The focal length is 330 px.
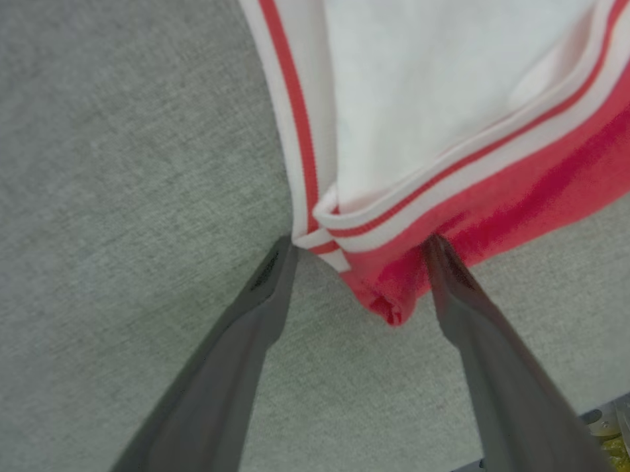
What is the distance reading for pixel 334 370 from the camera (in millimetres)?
119

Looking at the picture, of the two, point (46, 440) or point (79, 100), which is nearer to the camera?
point (79, 100)

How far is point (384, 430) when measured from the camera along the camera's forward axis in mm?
134

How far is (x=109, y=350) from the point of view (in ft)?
0.383

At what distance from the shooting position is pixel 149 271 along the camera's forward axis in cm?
10.4

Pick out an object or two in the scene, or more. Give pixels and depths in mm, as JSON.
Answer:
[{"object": "garment", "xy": [383, 294], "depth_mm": 103}]

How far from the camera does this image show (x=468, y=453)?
0.146m

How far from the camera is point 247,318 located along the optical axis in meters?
0.077

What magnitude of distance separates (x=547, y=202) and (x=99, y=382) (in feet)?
0.533

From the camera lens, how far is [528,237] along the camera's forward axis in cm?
9.5

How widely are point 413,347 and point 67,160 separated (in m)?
0.122

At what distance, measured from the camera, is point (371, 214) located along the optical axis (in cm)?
8.5

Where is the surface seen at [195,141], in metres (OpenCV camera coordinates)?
(-0.031, -0.025, 0.088)

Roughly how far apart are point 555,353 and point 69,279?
17.3cm

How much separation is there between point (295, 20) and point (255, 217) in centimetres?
5.2

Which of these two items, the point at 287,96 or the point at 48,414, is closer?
the point at 287,96

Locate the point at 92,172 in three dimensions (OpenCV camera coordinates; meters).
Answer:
(-0.061, -0.018, 0.093)
